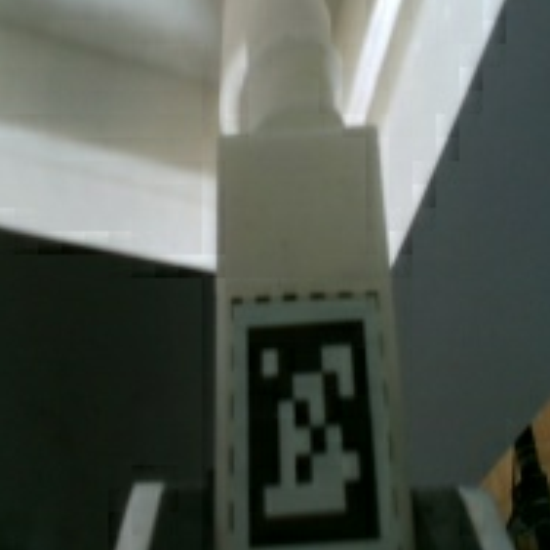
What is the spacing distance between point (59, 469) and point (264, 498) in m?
0.262

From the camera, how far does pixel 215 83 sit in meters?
0.156

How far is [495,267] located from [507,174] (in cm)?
3.5

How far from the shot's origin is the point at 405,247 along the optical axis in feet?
0.673

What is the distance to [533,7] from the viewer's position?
15.3 centimetres

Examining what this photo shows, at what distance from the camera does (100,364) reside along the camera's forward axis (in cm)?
24.0

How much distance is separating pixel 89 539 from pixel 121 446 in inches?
3.75

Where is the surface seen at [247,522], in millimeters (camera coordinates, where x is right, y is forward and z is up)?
(-4, 73, -22)

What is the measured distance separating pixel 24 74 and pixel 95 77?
21 millimetres

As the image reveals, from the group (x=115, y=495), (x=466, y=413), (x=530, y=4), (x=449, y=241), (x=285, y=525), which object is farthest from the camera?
(x=115, y=495)

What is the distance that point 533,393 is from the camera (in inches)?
10.54

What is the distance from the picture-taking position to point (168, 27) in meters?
0.147

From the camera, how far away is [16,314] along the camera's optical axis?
0.218m

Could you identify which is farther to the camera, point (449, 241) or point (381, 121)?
point (449, 241)

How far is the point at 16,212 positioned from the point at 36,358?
0.102 meters

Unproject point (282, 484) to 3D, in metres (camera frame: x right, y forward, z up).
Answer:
(0.001, 0.074, -0.019)

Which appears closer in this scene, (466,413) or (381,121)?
(381,121)

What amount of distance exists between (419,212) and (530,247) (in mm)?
55

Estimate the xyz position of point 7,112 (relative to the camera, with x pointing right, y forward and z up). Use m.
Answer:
(-0.081, 0.141, 0.028)

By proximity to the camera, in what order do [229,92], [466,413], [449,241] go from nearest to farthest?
[229,92], [449,241], [466,413]

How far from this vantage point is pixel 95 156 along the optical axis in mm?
143

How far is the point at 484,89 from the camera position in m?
0.168

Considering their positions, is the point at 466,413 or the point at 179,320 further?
the point at 466,413
